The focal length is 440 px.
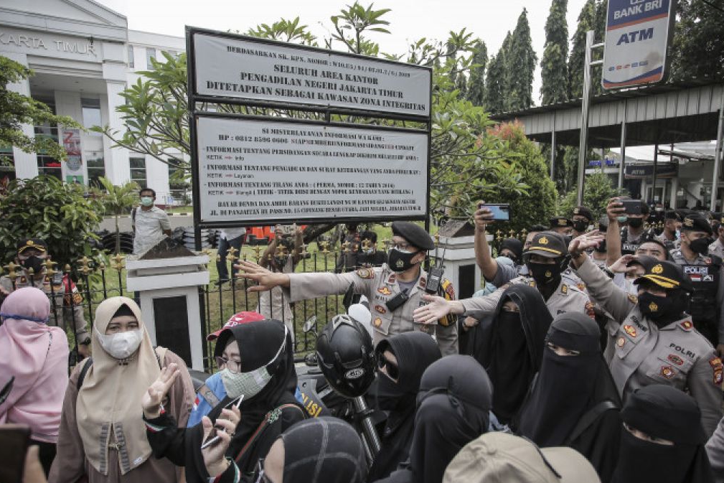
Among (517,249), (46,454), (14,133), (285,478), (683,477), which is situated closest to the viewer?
(285,478)

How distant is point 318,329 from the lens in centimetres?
598

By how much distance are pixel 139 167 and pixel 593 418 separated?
36318mm

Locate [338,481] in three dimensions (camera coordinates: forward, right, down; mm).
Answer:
(1470, -78, 818)

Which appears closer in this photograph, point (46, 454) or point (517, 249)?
point (46, 454)

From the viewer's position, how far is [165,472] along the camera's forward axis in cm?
244

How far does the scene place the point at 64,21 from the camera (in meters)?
26.6

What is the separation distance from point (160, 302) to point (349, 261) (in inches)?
152

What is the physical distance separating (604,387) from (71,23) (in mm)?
33501

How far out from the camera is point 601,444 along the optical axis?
207 centimetres

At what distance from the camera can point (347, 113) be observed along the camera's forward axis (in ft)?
13.0

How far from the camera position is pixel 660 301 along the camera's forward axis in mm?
2579

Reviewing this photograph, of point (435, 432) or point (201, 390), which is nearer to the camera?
point (435, 432)

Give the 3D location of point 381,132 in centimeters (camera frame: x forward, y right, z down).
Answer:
(406, 19, -101)

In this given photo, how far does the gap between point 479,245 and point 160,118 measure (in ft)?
12.7

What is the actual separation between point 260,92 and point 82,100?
1373 inches

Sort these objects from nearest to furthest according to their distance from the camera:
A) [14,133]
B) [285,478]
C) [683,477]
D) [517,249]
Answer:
1. [285,478]
2. [683,477]
3. [517,249]
4. [14,133]

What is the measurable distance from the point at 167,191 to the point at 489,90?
26572mm

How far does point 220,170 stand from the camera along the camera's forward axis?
3400 mm

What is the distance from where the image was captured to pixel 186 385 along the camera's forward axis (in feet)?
8.47

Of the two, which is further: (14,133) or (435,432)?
(14,133)

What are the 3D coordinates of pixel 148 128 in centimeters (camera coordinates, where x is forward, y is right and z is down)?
(510, -238, -127)

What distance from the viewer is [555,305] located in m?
3.27
